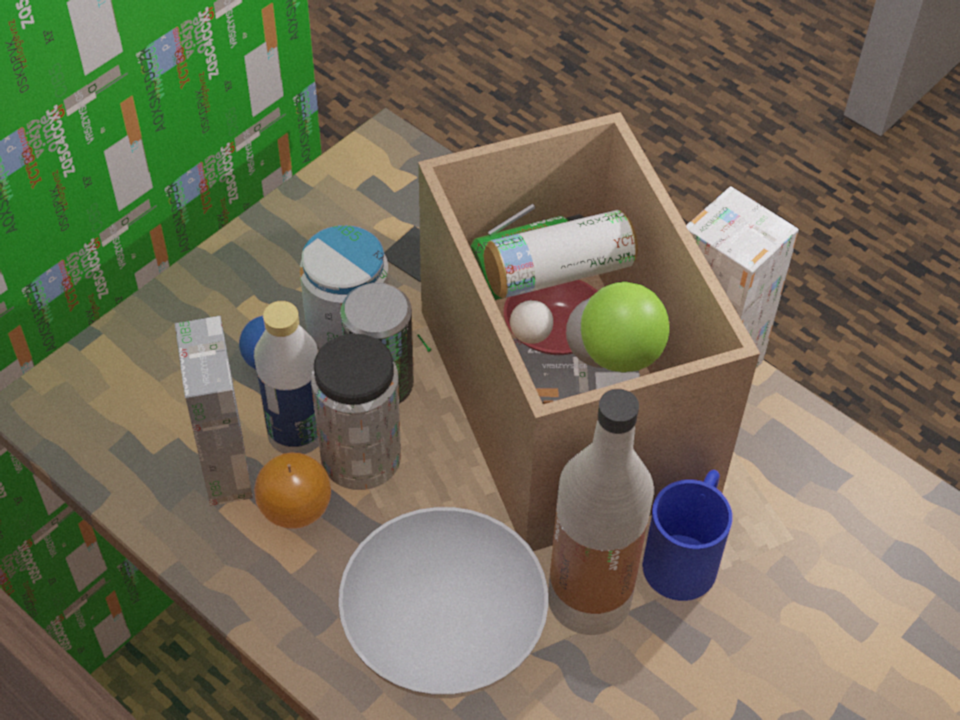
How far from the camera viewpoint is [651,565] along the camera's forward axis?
1.39m

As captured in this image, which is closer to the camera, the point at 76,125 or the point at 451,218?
the point at 451,218

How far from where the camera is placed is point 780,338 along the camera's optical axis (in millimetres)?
2670

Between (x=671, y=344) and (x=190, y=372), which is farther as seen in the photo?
(x=671, y=344)

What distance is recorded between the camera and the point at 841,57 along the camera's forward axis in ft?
10.16

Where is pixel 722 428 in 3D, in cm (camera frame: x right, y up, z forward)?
(21.4, -6.0, 137.5)

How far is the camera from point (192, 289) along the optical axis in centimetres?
161.2

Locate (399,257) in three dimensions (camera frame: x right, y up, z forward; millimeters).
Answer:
(-85, 108, 1639)

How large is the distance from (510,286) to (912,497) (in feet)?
1.43

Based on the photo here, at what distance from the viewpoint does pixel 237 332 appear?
157.9 centimetres

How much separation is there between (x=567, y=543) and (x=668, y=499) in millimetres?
141

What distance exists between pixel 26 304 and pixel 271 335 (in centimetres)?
45.1

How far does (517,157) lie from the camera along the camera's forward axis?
4.754ft

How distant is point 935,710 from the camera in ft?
4.41

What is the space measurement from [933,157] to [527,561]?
1852mm

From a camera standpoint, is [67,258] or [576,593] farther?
[67,258]

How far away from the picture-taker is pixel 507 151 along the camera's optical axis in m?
1.44

